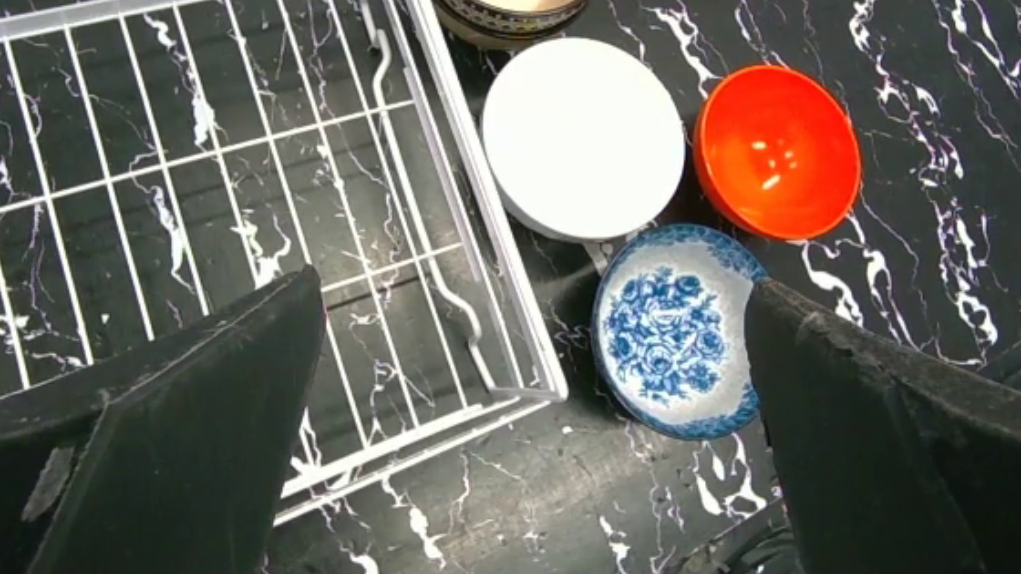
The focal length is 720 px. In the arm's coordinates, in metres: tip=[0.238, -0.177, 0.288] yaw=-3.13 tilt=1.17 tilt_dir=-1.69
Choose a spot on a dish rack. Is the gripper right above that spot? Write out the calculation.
Dish rack: pixel (425, 370)
Spot straight below the gripper: (394, 356)
Gap right in the image ≈ 0.018 m
Gap up in the image ≈ -0.008 m
Image right, in the arm's axes = (cos(yaw), sin(yaw)) = (cos(-3.13), sin(-3.13)) = (-1.000, -0.012)
Image up, in the arm's axes = (-sin(yaw), cos(yaw)) = (0.012, -1.000)
Move = gap right × image right + gap up × image up = 0.018 × (-1.000, -0.012) + (-0.008) × (0.012, -1.000) = (-0.018, 0.008) m
Goal = tip + move = (0.238, -0.177) + (-0.018, 0.008) = (0.220, -0.169) m
Length of the move = √((-0.018)² + 0.008²) = 0.01970 m
Lined up (within 0.02 m)? 0.01970 < 0.02, so yes
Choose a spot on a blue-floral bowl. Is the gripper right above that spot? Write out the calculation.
Blue-floral bowl: pixel (675, 288)
Spot straight below the gripper: (394, 356)
Gap right in the image ≈ 0.168 m
Gap up in the image ≈ 0.043 m
Image right, in the arm's axes = (cos(yaw), sin(yaw)) = (cos(-3.13), sin(-3.13)) = (-1.000, -0.012)
Image up, in the arm's axes = (-sin(yaw), cos(yaw)) = (0.012, -1.000)
Move = gap right × image right + gap up × image up = 0.168 × (-1.000, -0.012) + 0.043 × (0.012, -1.000) = (-0.167, -0.045) m
Goal = tip + move = (0.238, -0.177) + (-0.167, -0.045) = (0.071, -0.222) m
Length of the move = √((-0.167)² + (-0.045)²) = 0.173 m
Lined up (within 0.02 m)? 0.173 ≥ 0.02, so no
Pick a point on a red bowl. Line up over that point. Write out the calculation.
Red bowl: pixel (777, 153)
Spot straight below the gripper: (394, 356)
Gap right in the image ≈ 0.242 m
Gap up in the image ≈ 0.134 m
Image right, in the arm's axes = (cos(yaw), sin(yaw)) = (cos(-3.13), sin(-3.13)) = (-1.000, -0.012)
Image up, in the arm's axes = (-sin(yaw), cos(yaw)) = (0.012, -1.000)
Move = gap right × image right + gap up × image up = 0.242 × (-1.000, -0.012) + 0.134 × (0.012, -1.000) = (-0.240, -0.137) m
Goal = tip + move = (0.238, -0.177) + (-0.240, -0.137) = (-0.002, -0.314) m
Length of the move = √((-0.240)² + (-0.137)²) = 0.276 m
Lined up before moving (within 0.02 m)? 0.276 ≥ 0.02, so no
